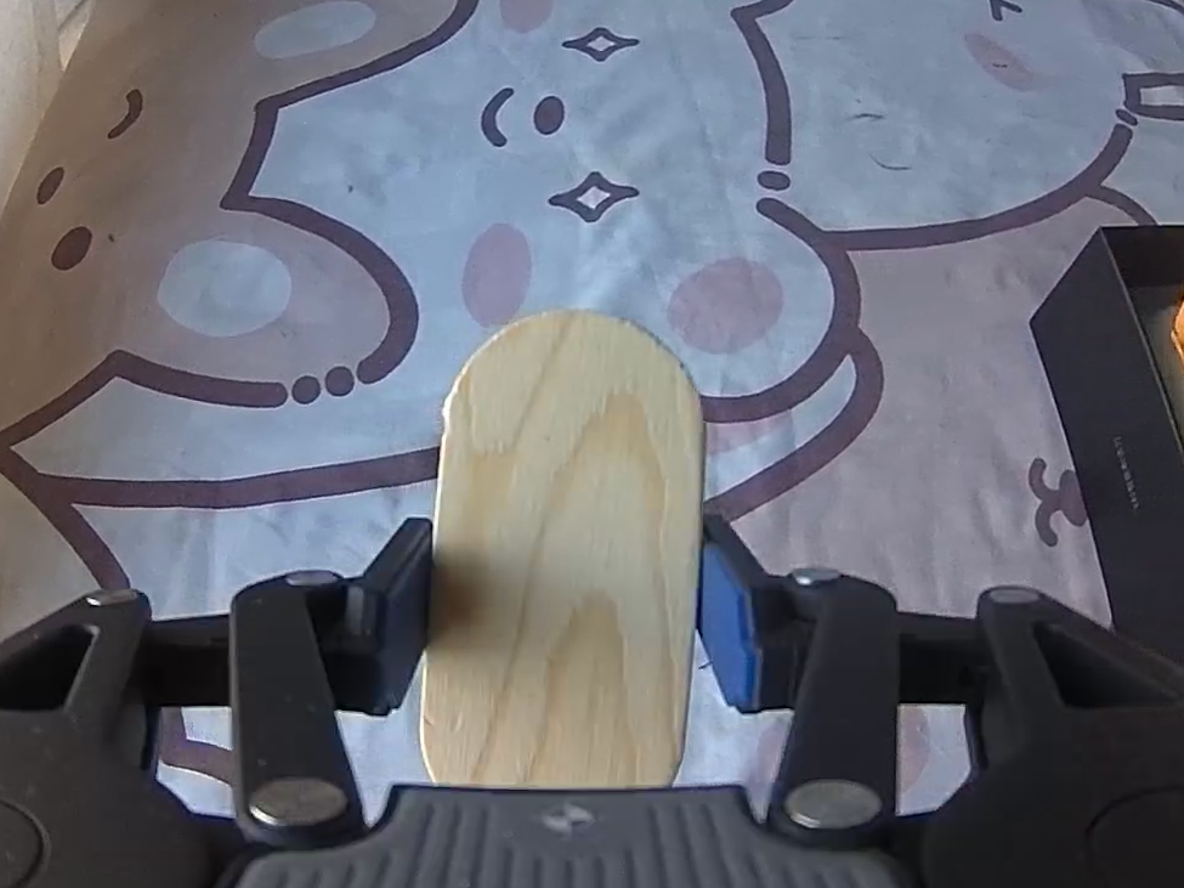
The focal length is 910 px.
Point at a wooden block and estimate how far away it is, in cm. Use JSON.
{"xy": [568, 536], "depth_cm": 13.2}
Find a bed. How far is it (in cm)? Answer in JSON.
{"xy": [690, 123], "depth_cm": 41.2}
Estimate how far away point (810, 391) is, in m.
0.338
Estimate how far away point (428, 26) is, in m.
0.453
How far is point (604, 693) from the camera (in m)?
0.125
